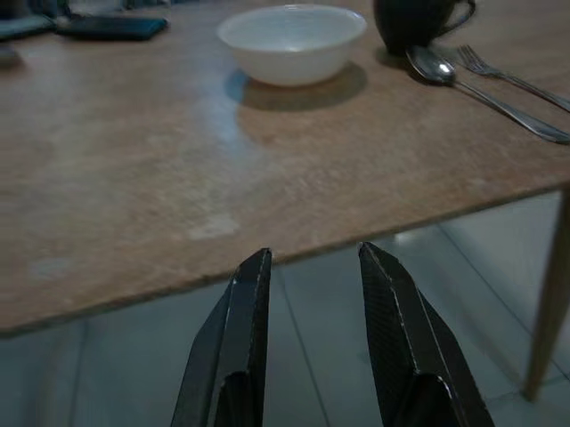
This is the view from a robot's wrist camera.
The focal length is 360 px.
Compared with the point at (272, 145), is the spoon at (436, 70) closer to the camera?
no

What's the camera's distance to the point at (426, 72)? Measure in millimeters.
375 mm

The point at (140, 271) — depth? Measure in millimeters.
213 mm

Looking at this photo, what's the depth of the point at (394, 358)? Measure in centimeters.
7.6 cm

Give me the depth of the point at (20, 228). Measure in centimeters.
25.0 cm

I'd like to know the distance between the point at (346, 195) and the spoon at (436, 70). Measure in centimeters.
20.5 cm

